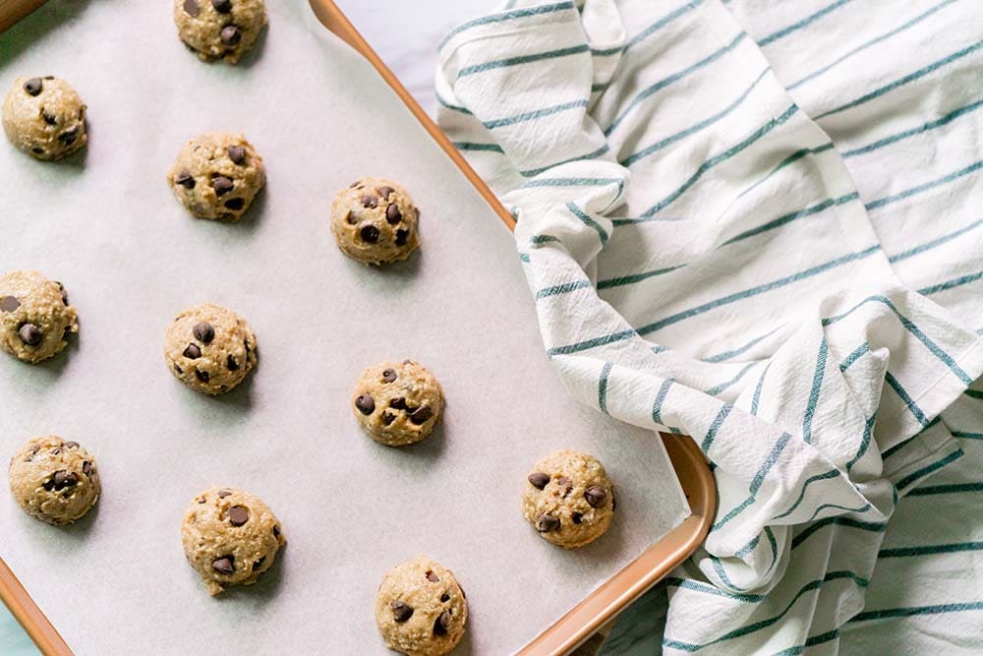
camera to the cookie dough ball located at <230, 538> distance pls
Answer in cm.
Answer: 66.2 centimetres.
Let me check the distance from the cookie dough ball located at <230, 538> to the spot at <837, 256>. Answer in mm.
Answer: 277 millimetres.
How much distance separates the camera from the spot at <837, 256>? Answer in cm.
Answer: 70.3 centimetres.
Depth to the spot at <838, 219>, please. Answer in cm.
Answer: 70.3 centimetres.
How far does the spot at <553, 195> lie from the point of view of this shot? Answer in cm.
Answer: 68.2 centimetres.
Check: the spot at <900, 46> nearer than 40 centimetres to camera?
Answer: No.
